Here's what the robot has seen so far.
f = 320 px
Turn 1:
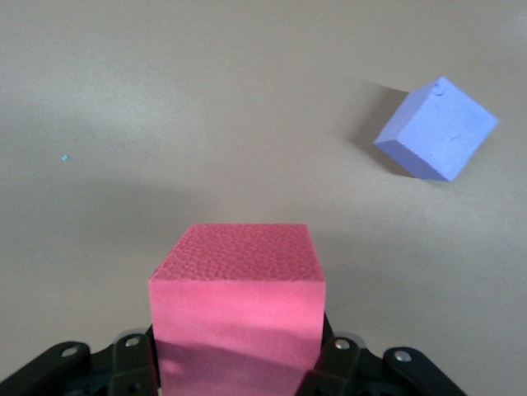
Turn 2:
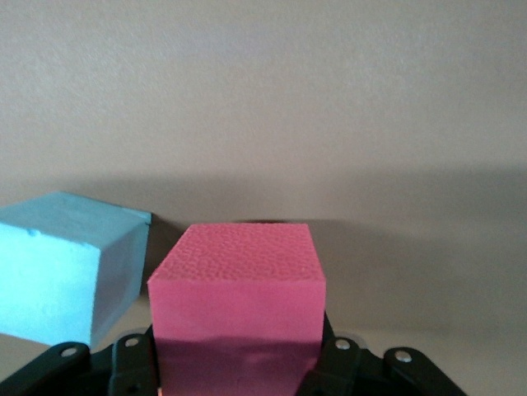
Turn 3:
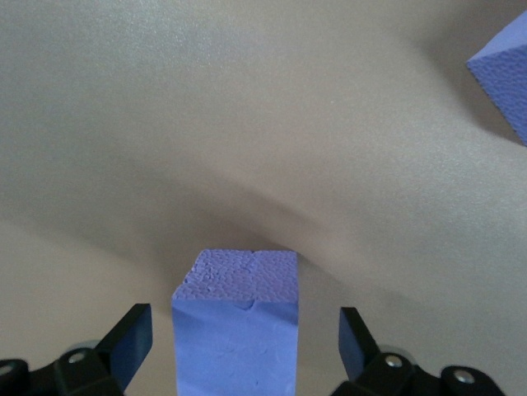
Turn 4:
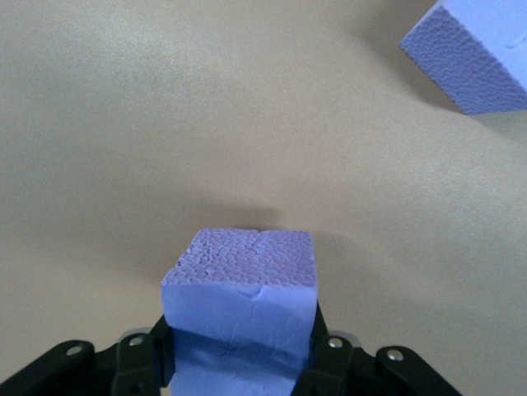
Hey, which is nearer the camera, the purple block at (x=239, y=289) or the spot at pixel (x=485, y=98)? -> In this photo, of the purple block at (x=239, y=289) and the spot at pixel (x=485, y=98), the one closer to the camera is the purple block at (x=239, y=289).
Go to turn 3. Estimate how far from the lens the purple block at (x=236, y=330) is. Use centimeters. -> Seen from the camera, the purple block at (x=236, y=330) lies at a depth of 14.9 centimeters.
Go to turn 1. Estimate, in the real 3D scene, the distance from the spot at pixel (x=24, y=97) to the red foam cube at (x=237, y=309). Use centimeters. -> As the crow flies, the spot at pixel (x=24, y=97) to the red foam cube at (x=237, y=309) is 32.8 centimeters.
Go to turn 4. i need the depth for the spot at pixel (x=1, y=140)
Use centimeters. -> The estimated depth of the spot at pixel (x=1, y=140) from the camera is 21.5 centimeters.
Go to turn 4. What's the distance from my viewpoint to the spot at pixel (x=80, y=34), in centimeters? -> In camera coordinates, the spot at pixel (x=80, y=34) has a depth of 19.6 centimeters.
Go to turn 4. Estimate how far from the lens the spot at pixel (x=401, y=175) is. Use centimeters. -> The spot at pixel (x=401, y=175) lies at roughly 19.6 centimeters from the camera.
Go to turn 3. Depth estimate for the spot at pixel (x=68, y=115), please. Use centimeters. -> The distance from the camera to the spot at pixel (x=68, y=115) is 18.6 centimeters.
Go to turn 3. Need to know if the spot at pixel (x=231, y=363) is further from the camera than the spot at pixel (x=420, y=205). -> No
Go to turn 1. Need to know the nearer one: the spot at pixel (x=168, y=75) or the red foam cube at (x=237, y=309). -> In the depth comparison of the spot at pixel (x=168, y=75) and the red foam cube at (x=237, y=309), the closer one is the red foam cube at (x=237, y=309).
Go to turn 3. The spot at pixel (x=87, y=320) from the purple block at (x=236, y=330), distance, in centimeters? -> The estimated distance from the purple block at (x=236, y=330) to the spot at pixel (x=87, y=320) is 13.8 centimeters.
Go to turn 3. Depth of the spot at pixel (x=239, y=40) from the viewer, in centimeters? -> The spot at pixel (x=239, y=40) sits 16.9 centimeters from the camera.
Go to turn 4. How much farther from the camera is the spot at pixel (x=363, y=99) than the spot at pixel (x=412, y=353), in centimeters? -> From the camera, the spot at pixel (x=363, y=99) is more distant than the spot at pixel (x=412, y=353) by 8.4 centimeters.
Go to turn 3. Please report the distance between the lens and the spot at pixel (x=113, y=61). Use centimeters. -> The range from the camera to the spot at pixel (x=113, y=61) is 17.6 centimeters.
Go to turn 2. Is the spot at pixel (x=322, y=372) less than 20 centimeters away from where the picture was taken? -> Yes
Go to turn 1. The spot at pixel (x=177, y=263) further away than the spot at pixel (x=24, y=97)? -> No
